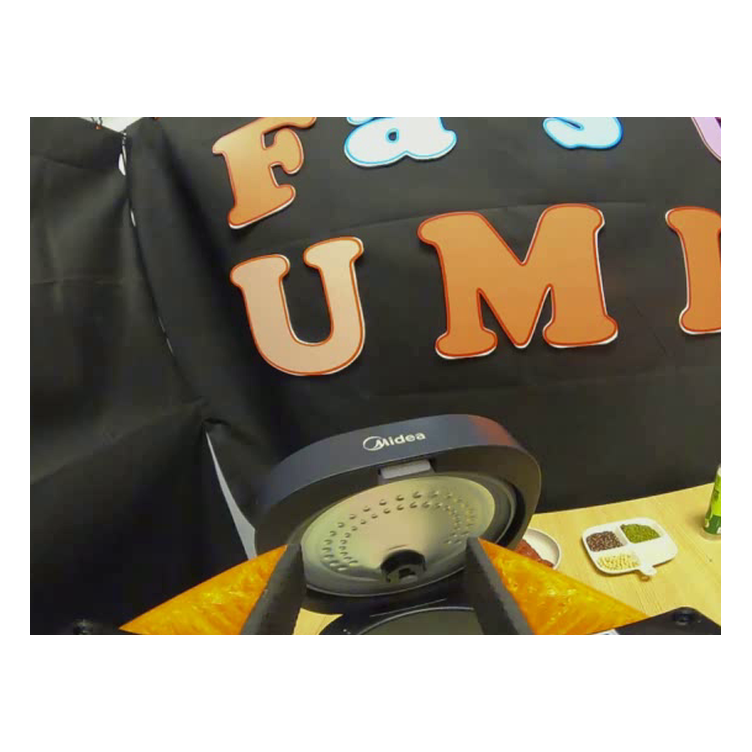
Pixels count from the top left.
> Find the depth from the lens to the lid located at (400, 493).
0.275m
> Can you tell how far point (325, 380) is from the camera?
0.860m
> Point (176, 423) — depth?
0.884m
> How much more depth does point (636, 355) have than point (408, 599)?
0.286m
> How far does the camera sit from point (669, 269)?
0.573m
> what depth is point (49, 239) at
0.586m
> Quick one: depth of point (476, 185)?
0.665m
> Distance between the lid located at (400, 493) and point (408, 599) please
0.185m
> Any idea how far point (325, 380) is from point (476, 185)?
0.563m
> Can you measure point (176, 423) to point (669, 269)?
1.161m
